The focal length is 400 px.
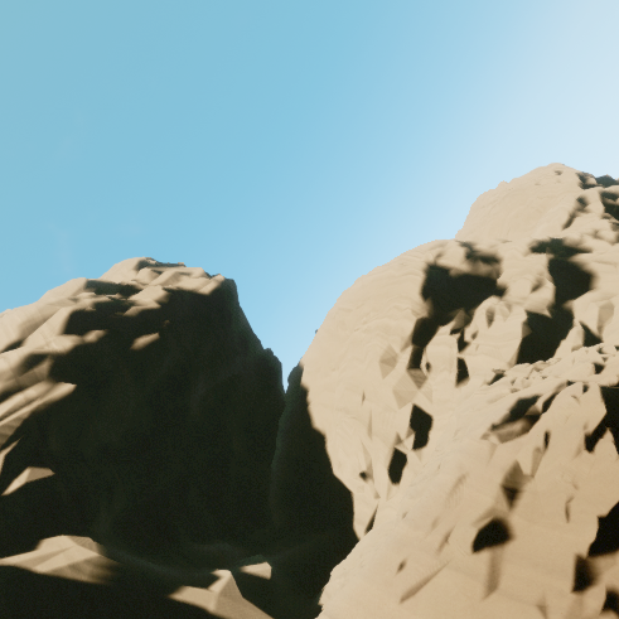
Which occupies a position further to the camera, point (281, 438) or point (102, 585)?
point (281, 438)

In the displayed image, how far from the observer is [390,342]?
21060mm

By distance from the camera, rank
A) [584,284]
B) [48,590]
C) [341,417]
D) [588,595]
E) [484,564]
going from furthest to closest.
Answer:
[584,284]
[341,417]
[48,590]
[484,564]
[588,595]

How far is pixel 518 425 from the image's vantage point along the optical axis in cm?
1281

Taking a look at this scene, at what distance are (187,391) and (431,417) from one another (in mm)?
16320

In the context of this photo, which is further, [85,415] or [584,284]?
[584,284]

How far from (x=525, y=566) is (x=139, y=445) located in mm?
20023

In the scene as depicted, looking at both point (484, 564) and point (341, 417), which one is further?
point (341, 417)

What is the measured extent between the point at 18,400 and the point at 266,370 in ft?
63.1

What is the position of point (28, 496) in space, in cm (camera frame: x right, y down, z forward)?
(-1223, 803, 1730)

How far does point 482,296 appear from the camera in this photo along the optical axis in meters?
23.9

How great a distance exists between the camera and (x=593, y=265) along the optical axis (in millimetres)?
25786

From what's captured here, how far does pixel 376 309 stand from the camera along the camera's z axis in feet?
77.9

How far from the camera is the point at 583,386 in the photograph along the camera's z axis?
1245cm

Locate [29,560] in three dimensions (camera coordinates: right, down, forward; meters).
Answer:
(-10.29, 9.12, 14.83)

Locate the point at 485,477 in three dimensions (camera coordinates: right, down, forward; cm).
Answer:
(480, 457, 1208)

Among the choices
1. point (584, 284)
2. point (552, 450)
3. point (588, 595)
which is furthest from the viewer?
point (584, 284)

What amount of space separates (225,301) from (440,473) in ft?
91.6

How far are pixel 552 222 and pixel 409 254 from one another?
13626 millimetres

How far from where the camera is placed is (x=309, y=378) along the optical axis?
2682 cm

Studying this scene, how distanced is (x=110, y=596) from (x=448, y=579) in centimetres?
1171

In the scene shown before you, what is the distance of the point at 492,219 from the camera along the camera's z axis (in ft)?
151

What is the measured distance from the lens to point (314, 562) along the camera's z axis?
18764mm
